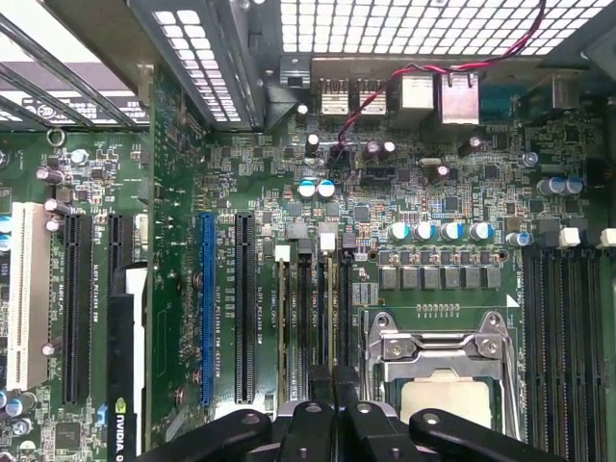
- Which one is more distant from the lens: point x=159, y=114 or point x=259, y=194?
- Point x=259, y=194
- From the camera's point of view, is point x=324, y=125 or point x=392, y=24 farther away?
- Point x=324, y=125
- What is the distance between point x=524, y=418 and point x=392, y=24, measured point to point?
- 19.1 cm
